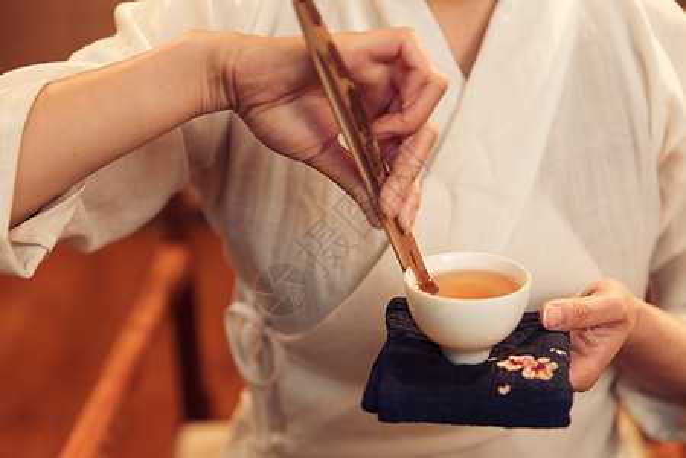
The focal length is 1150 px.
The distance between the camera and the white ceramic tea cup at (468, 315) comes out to 23.6 inches.
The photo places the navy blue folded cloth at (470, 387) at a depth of 23.9 inches.
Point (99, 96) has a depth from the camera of 25.7 inches.
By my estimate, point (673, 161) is 31.7 inches from the camera.
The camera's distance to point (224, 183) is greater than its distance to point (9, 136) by 8.1 inches.
